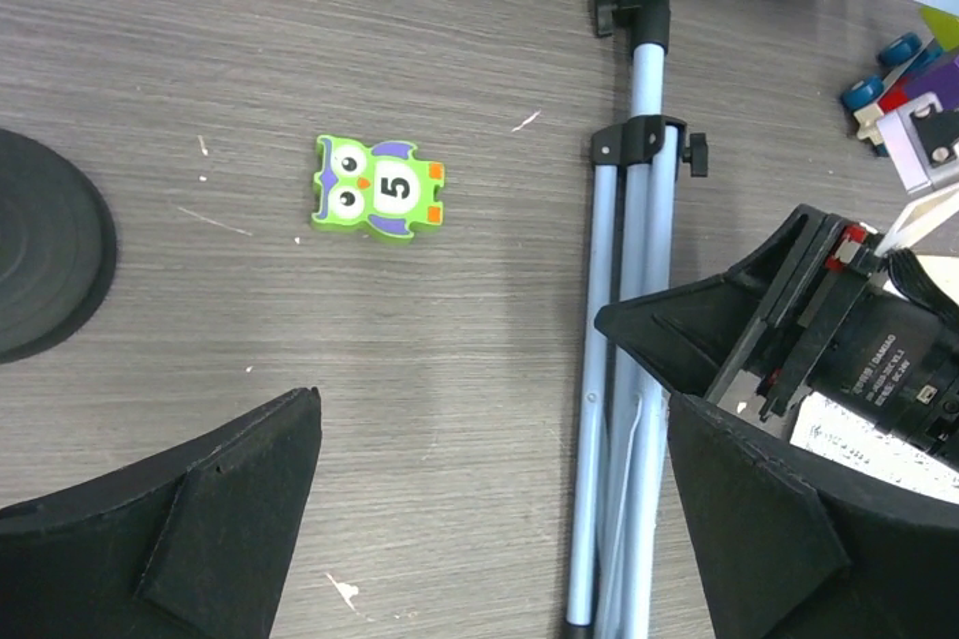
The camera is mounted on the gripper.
Is the green owl block @ column 379, row 189 leftward or rightward of the gripper? Answer in a sentence.
=> From the hand's current position, the green owl block @ column 379, row 189 is to the left.
How far ahead of your fingertips is the green owl block @ column 379, row 189, counting only the way the gripper faces? Answer in a sentence.
=> Depth-wise, along the approach, the green owl block @ column 379, row 189 lies in front of the fingers by 17.9 centimetres.
